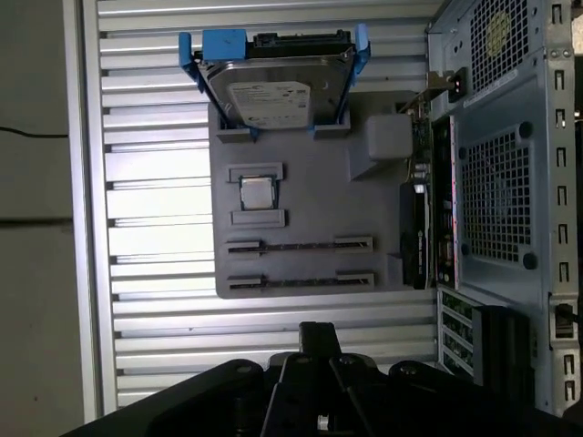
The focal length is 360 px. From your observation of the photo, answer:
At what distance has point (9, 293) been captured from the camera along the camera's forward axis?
118.6cm

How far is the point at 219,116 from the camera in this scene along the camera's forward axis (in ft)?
1.069

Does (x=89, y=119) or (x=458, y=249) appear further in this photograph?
(x=89, y=119)

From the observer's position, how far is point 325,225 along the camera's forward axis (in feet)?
1.212

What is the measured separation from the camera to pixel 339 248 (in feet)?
1.184

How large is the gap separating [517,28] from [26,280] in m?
1.436

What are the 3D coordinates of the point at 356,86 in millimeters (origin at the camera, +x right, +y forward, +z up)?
(68, 376, 143)

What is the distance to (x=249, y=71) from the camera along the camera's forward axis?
0.231 metres

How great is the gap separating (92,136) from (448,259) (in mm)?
380

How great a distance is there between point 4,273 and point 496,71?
146.6cm

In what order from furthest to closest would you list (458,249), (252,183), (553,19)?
(252,183)
(458,249)
(553,19)

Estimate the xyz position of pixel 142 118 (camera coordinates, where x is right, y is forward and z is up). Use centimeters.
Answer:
(-15.7, 37.7, 11.0)

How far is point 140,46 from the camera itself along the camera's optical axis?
1.234 ft

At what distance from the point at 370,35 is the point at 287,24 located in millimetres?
88

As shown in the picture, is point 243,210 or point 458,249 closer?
point 458,249

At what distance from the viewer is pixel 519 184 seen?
0.233 meters

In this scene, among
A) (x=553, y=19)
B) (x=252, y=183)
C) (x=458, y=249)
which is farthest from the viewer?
(x=252, y=183)

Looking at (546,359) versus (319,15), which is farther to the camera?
(319,15)

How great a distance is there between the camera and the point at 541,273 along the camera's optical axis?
0.213 meters

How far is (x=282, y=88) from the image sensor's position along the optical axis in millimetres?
262

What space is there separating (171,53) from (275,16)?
116mm

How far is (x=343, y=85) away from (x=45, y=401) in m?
1.459

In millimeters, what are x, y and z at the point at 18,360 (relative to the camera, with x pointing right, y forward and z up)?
(-917, 1194, -460)
